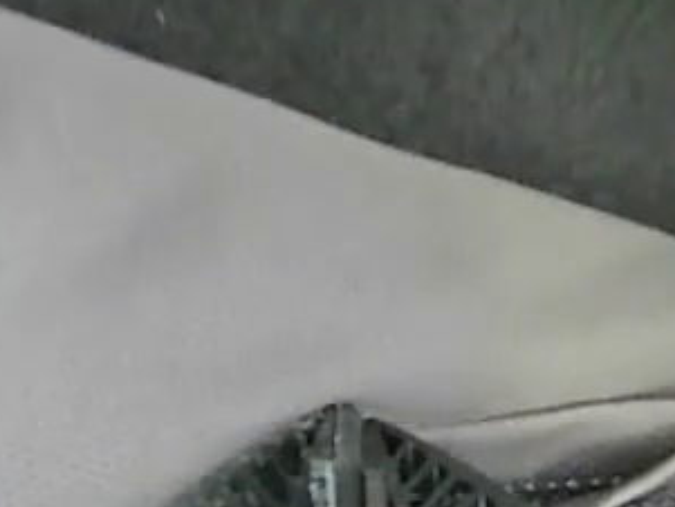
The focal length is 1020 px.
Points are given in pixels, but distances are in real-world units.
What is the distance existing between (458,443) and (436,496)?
31mm

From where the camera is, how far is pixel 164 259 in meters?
0.144

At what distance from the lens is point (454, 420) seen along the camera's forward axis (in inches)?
5.68

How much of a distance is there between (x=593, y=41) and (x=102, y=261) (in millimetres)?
83

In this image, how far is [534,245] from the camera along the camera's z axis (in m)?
0.150

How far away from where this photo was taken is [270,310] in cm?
14.4

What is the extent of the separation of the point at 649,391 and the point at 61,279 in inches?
3.37

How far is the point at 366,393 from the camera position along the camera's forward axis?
0.469 ft

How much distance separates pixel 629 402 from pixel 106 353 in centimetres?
7.5

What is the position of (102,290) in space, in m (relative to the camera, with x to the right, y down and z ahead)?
(-0.032, 0.005, 0.143)

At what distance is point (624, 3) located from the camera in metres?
0.161

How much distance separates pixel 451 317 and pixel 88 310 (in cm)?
5.0

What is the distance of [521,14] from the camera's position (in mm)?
160

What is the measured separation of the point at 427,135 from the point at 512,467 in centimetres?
5.2

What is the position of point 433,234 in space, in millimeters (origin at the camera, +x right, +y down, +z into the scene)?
(14, -3, 149)

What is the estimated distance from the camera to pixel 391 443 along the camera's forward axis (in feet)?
0.418

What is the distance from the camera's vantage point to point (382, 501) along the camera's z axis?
0.119 m

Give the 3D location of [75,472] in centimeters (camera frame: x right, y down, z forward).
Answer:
(-3.5, 2.9, 13.9)
